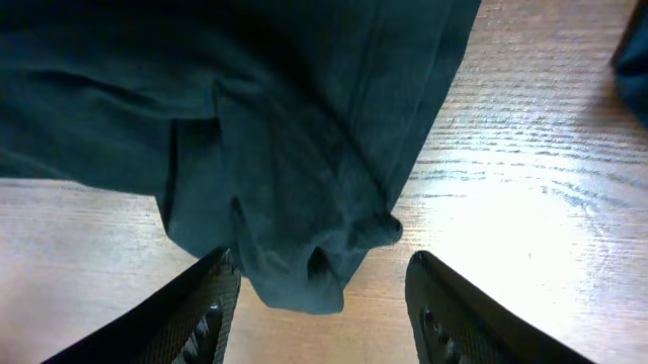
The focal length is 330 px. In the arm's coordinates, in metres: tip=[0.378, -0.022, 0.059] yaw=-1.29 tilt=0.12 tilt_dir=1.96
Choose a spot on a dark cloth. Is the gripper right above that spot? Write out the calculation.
Dark cloth: pixel (244, 107)
Where the gripper would land: (338, 196)
Offset right in the picture ≈ -0.042 m
Offset up in the picture ≈ 0.040 m
Picture right, in the arm's axes = (cos(yaw), sin(yaw)) = (cos(-1.29), sin(-1.29)) = (0.277, -0.961)
Picture up, in the arm's axes = (-sin(yaw), cos(yaw)) = (0.961, 0.277)
Move = offset right * picture right + offset up * picture up = -0.042 * (0.277, -0.961) + 0.040 * (0.961, 0.277) = (0.027, 0.051) m
Goal = tip + move = (0.378, -0.022) + (0.027, 0.051) = (0.405, 0.029) m
Distance to move = sqrt(0.027^2 + 0.051^2) = 0.058 m
Lined up (within 0.02 m)? 0.058 >= 0.02, so no
